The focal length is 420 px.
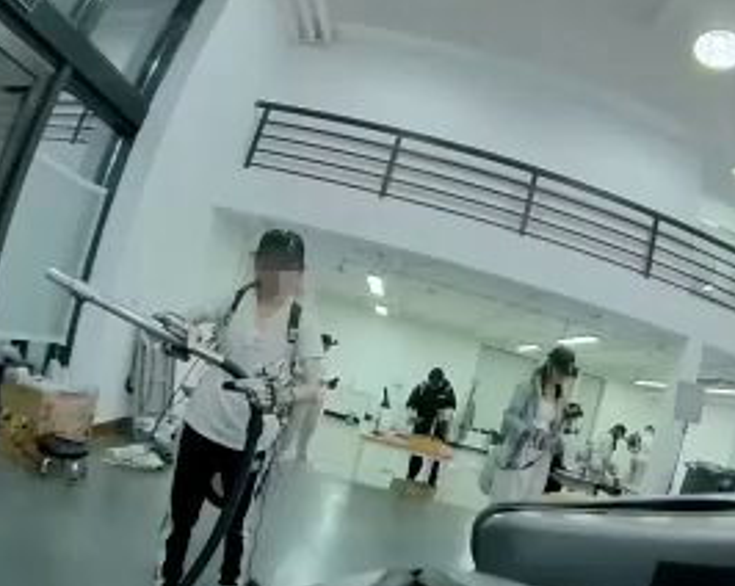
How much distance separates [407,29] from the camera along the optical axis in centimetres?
450.3

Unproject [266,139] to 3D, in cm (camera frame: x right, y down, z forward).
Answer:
(-111.5, -170.4, 459.8)

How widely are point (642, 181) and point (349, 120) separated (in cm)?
342.1

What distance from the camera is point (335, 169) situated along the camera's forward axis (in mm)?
4487

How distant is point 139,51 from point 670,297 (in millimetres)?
5597

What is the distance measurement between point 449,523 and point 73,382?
10.323 feet

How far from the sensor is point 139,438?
10.671 ft

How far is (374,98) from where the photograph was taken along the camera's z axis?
4639 mm

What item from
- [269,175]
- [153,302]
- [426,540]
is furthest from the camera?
[269,175]

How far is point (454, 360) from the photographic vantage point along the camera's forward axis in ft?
22.660

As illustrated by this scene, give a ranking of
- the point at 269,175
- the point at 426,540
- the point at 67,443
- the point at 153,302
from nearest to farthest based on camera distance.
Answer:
1. the point at 67,443
2. the point at 426,540
3. the point at 153,302
4. the point at 269,175

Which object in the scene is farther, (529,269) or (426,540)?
(529,269)

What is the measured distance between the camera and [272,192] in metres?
4.291

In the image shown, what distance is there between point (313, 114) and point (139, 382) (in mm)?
3240

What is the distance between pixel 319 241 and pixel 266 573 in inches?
137.40

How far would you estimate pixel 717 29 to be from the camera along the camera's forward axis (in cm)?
314.5

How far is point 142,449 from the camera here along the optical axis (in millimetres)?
2866

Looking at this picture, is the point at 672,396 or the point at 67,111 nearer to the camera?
the point at 67,111

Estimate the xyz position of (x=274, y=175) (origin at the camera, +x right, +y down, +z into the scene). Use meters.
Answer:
(-0.952, -1.218, 4.324)

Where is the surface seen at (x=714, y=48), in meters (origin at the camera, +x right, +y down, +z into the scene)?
(3.277, -2.603, 3.138)

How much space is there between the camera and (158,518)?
2082mm

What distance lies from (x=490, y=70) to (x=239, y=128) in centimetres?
288.9
